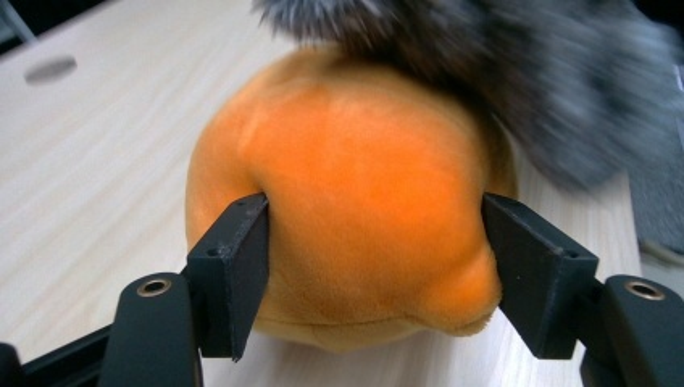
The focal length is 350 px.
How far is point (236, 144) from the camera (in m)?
0.091
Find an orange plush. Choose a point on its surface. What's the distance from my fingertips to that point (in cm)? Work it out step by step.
Where the fingertips would meet: pixel (371, 216), depth ~ 11.4 cm
Orange plush: pixel (371, 157), depth ~ 8.1 cm
Forward = object depth - fingertip depth = 8.1 - 11.4 = -3.3 cm
Right of the fingertips ~ -0.3 cm
Down from the fingertips ~ -1.6 cm
Straight-line distance = sqrt(forward**2 + right**2 + down**2) = sqrt((-3.3)**2 + (-0.3)**2 + (-1.6)**2) = 3.7 cm
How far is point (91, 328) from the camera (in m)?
0.176
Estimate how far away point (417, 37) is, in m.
0.082
